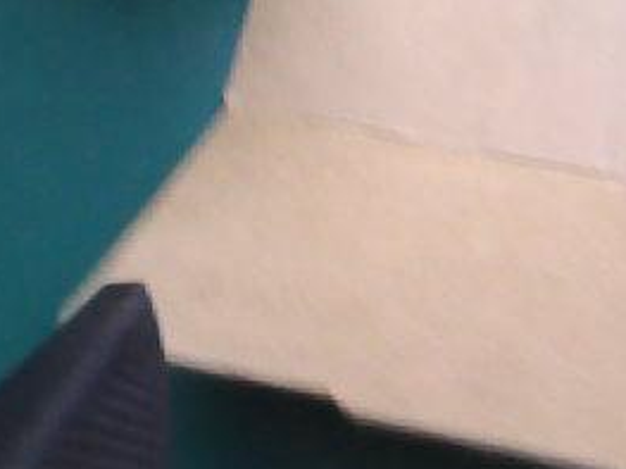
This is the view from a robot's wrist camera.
camera range gap the surface at [15, 36] over the surface at [58, 405] ... 9.8 inches
range to the surface at [32, 382] ... 4.0 inches
the surface at [141, 105] → the surface at [32, 382] length ... 9.4 inches
camera depth of the surface at [512, 70] ... 12.4 inches
depth to the surface at [122, 315] ... 4.4 inches
the surface at [122, 315] ↔ the surface at [15, 36] distance ... 9.9 inches
